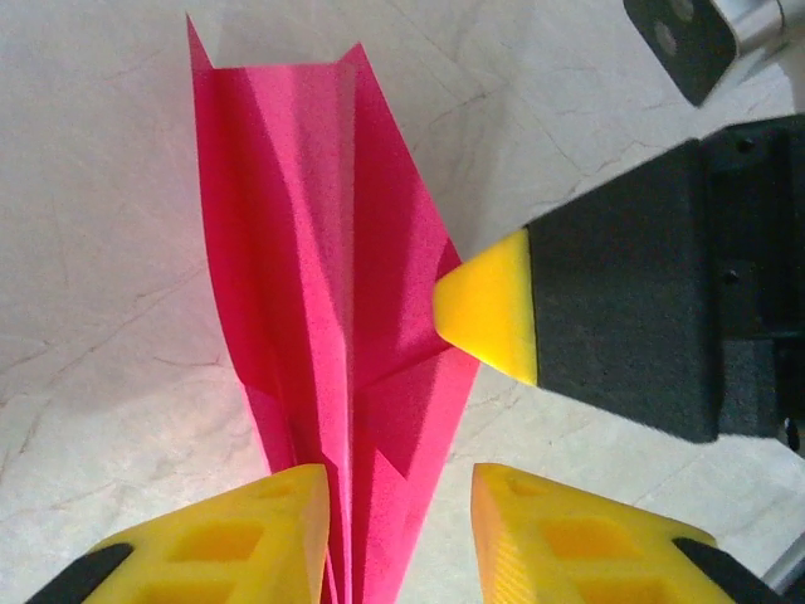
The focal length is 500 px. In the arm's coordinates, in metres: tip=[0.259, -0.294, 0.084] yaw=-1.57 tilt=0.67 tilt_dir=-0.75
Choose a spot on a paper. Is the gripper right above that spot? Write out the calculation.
Paper: pixel (331, 248)
Spot straight below the gripper: (311, 434)
Offset right in the picture: about 0.006 m
Offset up in the picture: about 0.053 m
Picture right, in the arm's axes = (cos(yaw), sin(yaw)) = (cos(-1.57), sin(-1.57)) = (0.001, -1.000)
Picture up, in the arm's axes = (-sin(yaw), cos(yaw)) = (1.000, 0.001)
Move = offset right * picture right + offset up * picture up = 0.006 * (0.001, -1.000) + 0.053 * (1.000, 0.001) = (0.053, -0.006) m
Target = tip + move = (0.259, -0.294) + (0.053, -0.006) = (0.312, -0.300) m
Distance to move = sqrt(0.053^2 + (-0.006)^2) = 0.053 m
Lined up (within 0.02 m)? 0.053 >= 0.02, so no
